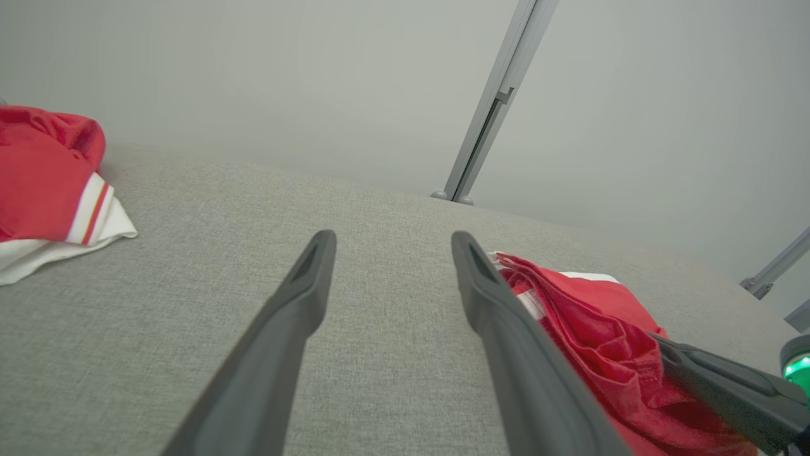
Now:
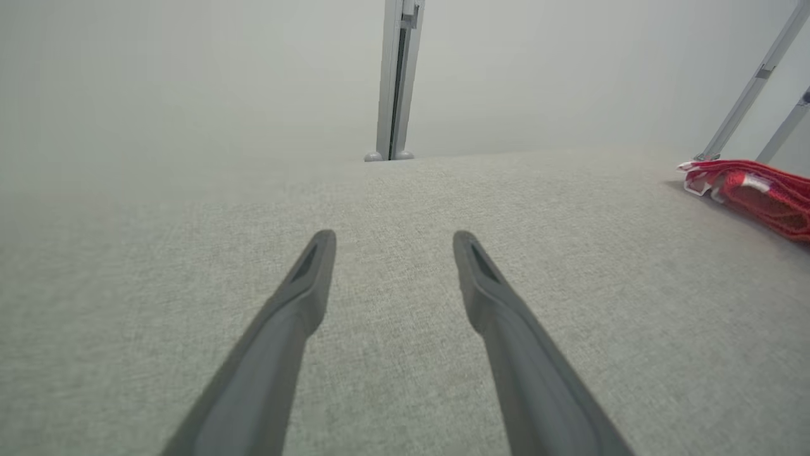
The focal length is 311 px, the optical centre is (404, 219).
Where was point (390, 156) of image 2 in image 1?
[453, 197]
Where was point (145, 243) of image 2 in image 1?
[305, 213]
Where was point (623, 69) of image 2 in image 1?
[684, 178]
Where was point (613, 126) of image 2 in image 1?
[664, 227]
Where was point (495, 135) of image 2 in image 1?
[550, 205]
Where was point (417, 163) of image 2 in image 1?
[479, 210]
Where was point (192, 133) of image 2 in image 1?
[310, 139]
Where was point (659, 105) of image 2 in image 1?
[714, 219]
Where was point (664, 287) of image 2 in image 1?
hidden
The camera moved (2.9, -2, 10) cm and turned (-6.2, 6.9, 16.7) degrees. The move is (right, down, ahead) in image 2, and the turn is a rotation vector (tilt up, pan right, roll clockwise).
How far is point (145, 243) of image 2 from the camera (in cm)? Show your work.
Match in image 1: (305, 213)
Lens distortion: small
With the camera's turn undone = (305, 213) rotated by (6.2, -6.9, -16.7) degrees = (260, 214)
Disparity in x = 260 - 145 = 115 px
Pixels from centre = 260 - 404 = -144 px
Depth = (focal length · move right - pixels from centre · move ahead) / disparity = (311 · 2.9 - (-144) · 10) / 115 = (901.9 - (-1440)) / 115 = 2341.9 / 115 = 20.4 cm
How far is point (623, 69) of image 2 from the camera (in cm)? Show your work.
Match in image 1: (684, 178)
Lens distortion: too large to triangulate
Estimated depth ≈ 69.5 cm
